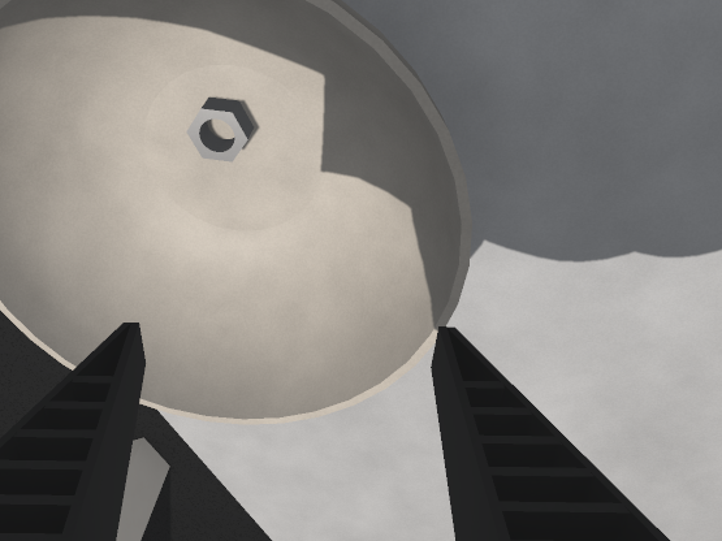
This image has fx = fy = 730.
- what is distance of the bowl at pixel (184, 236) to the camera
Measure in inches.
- Approximately 11.4 in.
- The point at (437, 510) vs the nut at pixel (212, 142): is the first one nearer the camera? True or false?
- False.
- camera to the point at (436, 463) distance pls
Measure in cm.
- Maybe 36.2 cm.
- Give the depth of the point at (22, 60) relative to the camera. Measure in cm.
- The camera is 22.3 cm from the point at (22, 60).
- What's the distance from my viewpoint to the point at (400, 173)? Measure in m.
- 0.249 m.
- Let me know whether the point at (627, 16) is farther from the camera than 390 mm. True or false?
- False.
